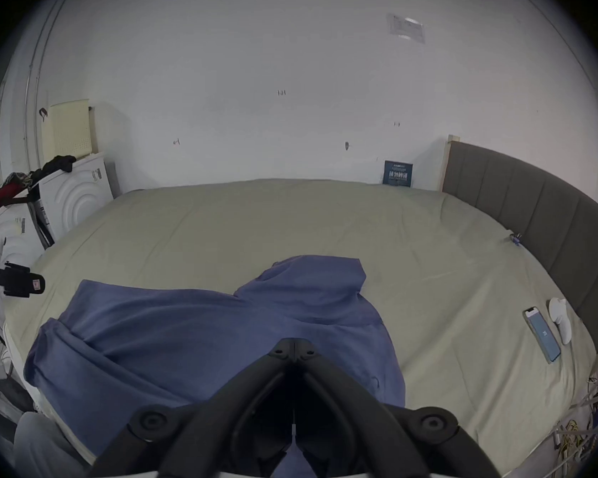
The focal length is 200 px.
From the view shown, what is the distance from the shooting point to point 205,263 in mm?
385

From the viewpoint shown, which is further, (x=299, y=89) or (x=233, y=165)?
(x=233, y=165)

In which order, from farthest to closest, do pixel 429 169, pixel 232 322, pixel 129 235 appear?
pixel 429 169 → pixel 129 235 → pixel 232 322

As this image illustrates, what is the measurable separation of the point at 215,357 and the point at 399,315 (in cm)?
27.1

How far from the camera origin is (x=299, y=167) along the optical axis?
1.05 m

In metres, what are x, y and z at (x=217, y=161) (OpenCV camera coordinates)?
(-0.456, -0.445, 1.039)

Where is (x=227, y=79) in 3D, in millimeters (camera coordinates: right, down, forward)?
(-367, -845, 811)

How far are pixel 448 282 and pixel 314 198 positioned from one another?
1.668 ft

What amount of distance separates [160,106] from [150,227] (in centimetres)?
89.4

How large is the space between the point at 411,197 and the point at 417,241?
0.40 m

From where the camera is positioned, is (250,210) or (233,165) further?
(233,165)

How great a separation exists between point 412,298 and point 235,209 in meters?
0.56

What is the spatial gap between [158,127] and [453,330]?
153.4 centimetres

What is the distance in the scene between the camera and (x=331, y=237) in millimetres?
471

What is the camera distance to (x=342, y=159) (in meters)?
1.02

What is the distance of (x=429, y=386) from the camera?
17.3 centimetres

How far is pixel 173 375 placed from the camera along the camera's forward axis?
17.6 cm

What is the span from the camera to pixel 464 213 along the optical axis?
0.60m

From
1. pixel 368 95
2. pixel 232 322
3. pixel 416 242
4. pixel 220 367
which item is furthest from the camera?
pixel 368 95

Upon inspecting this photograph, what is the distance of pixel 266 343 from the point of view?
0.741 ft

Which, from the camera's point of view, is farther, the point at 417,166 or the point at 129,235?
the point at 417,166

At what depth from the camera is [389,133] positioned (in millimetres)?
925

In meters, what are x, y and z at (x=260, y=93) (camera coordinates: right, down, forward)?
(-0.192, -0.747, 0.858)
